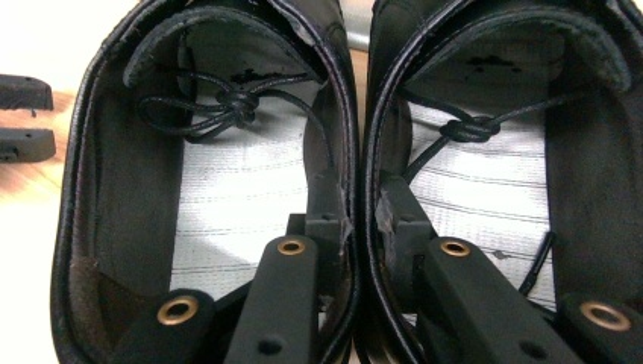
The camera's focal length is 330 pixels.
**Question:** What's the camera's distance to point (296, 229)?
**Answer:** Point (296, 229) is at a depth of 87 mm.

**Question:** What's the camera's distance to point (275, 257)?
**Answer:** Point (275, 257) is at a depth of 72 mm.

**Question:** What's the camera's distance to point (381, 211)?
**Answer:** Point (381, 211) is at a depth of 92 mm.

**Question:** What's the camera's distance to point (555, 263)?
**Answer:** Point (555, 263) is at a depth of 169 mm.

